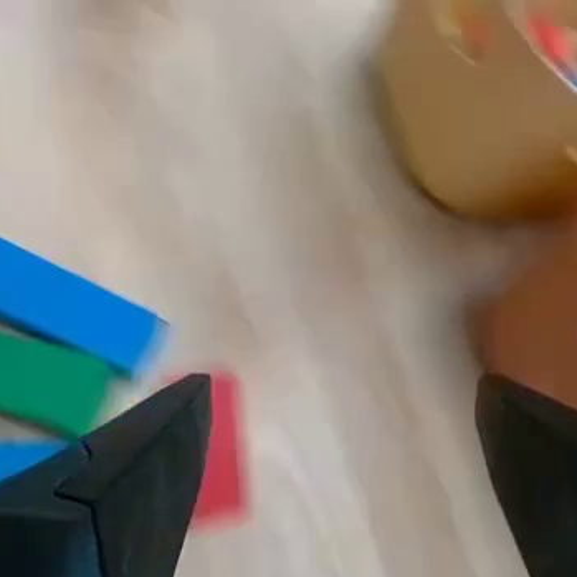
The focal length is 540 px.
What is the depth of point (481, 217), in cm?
34.3
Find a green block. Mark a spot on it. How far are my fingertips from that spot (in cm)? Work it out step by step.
Where the fingertips would meet: at (345, 389), depth ≈ 10.9 cm
Green block: at (22, 377), depth ≈ 20.5 cm
Forward = object depth - fingertip depth = 20.5 - 10.9 = 9.6 cm
Right of the fingertips ≈ -11.4 cm
Down from the fingertips ≈ 1.2 cm
Straight-line distance = √(forward² + right² + down²) = √(9.6² + (-11.4)² + 1.2²) = 15.0 cm
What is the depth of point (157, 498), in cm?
7.7
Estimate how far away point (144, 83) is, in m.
0.28
